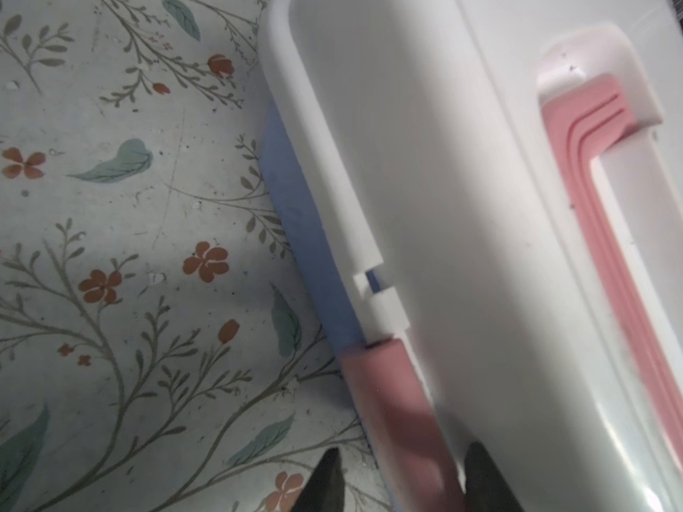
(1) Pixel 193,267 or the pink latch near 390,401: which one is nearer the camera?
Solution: pink latch near 390,401
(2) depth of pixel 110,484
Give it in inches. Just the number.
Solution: 5.4
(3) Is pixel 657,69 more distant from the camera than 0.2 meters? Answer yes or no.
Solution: no
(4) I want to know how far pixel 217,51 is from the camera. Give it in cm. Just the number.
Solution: 19.4
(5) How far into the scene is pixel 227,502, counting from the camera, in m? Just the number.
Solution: 0.146
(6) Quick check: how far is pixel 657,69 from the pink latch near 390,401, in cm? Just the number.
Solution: 13.0
